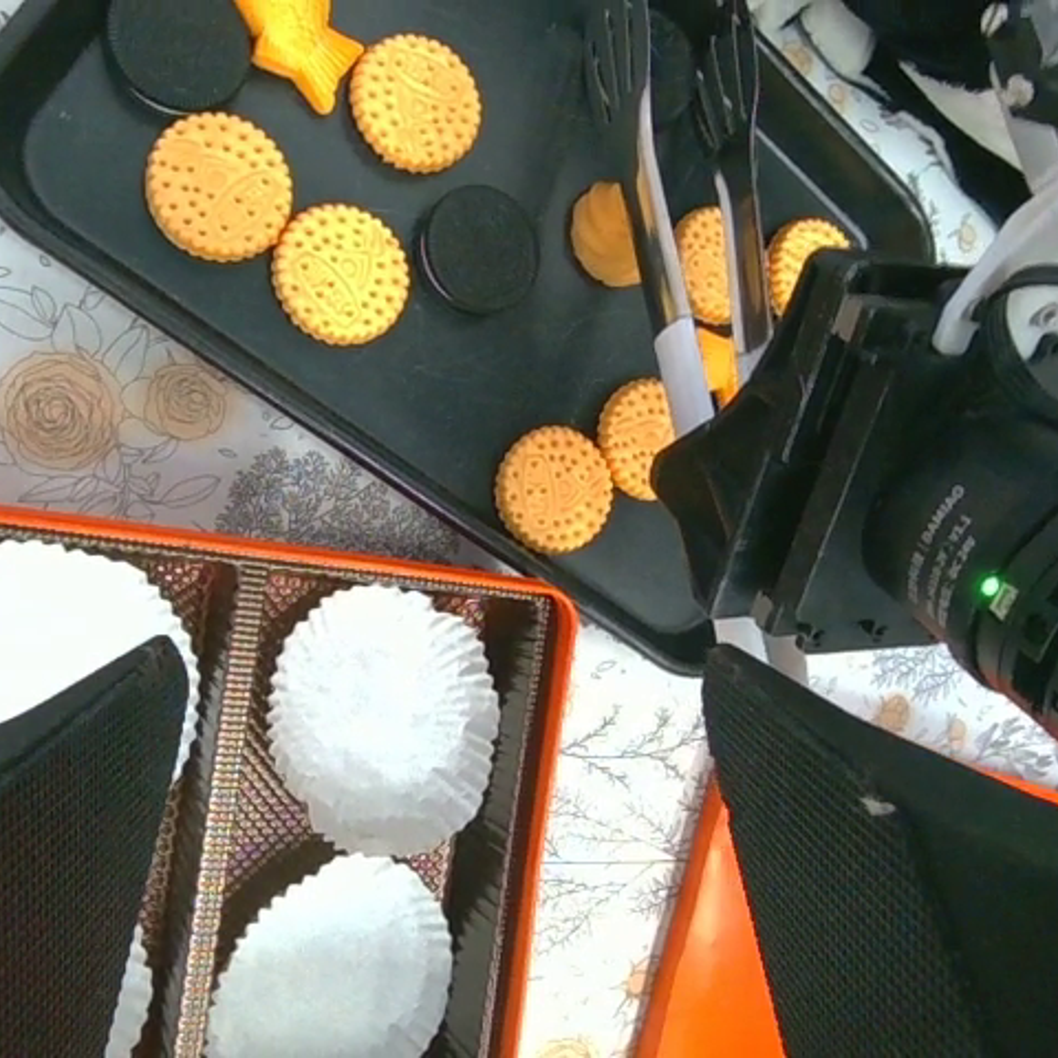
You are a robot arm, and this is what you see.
the cookie - width: 4.8 centimeters
depth of the cookie: 33.0 centimeters
dist the cookie at (342, 272) to the orange box at (547, 728): 17.2 centimeters
